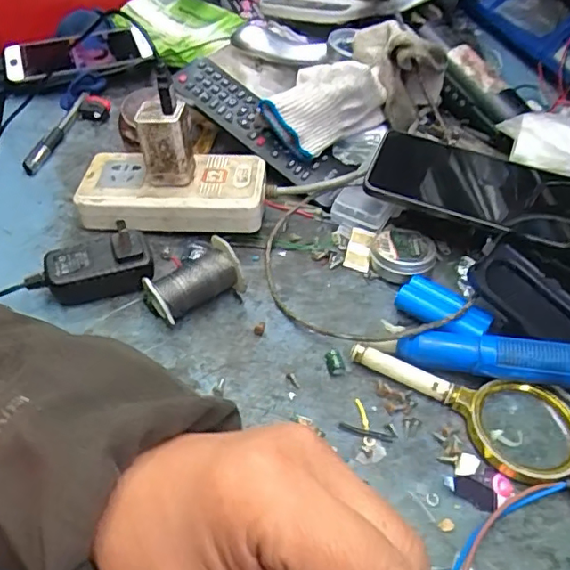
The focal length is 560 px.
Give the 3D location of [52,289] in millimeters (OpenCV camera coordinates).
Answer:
(-162, 3, 388)

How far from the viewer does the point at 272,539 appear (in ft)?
0.518

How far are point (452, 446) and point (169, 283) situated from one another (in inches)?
8.39

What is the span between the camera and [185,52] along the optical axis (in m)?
0.606

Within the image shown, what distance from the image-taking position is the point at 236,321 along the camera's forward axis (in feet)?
1.327

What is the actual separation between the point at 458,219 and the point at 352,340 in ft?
0.432

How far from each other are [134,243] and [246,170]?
112 mm

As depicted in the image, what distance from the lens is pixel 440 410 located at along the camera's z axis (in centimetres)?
36.2

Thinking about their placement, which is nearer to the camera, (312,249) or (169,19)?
(312,249)

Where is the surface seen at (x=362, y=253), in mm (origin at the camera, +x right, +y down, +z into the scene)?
(64, -26, 456)

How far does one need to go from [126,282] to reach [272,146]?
0.614ft

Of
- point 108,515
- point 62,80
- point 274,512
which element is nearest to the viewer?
point 274,512

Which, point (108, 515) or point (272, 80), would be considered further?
point (272, 80)

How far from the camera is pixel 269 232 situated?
476 millimetres

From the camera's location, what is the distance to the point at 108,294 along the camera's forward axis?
0.402m

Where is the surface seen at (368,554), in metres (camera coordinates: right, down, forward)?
(0.023, 0.075, 0.156)

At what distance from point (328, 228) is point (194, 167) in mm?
123

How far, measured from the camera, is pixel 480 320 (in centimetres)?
40.0

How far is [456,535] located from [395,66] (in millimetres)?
379

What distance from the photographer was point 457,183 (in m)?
0.849

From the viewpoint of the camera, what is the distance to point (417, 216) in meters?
0.464

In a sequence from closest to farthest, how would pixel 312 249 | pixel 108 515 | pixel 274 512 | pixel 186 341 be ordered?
pixel 274 512, pixel 108 515, pixel 186 341, pixel 312 249

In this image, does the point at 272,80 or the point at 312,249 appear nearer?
the point at 312,249
